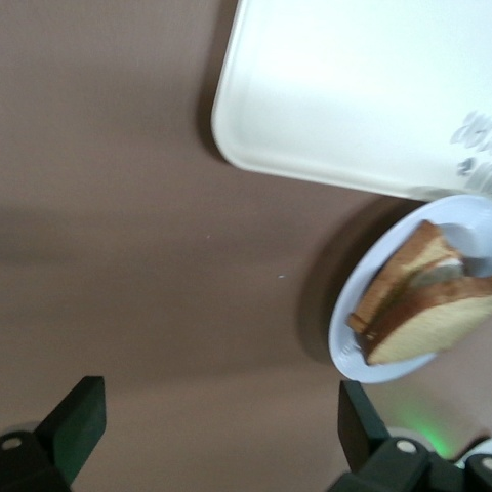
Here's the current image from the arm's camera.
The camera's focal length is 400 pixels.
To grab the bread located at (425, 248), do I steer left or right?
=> Right for the bread located at (425, 248).
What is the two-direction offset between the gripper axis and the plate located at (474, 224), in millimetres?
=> In the tool frame, pointing the fingers straight at the plate located at (474, 224) calls for a shift of 225 mm right and 68 mm up.
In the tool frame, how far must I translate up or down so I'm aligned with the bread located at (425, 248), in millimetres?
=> In the gripper's own frame, the vertical correction needed to align with the bread located at (425, 248) is 49 mm up.
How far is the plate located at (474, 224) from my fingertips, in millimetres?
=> The fingertips are 322 mm from the plate located at (474, 224).
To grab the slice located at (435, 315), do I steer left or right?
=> My answer: right.
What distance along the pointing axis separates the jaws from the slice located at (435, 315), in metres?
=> 0.154 m forward.
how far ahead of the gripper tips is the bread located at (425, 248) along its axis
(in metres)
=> The bread located at (425, 248): 0.175 m.
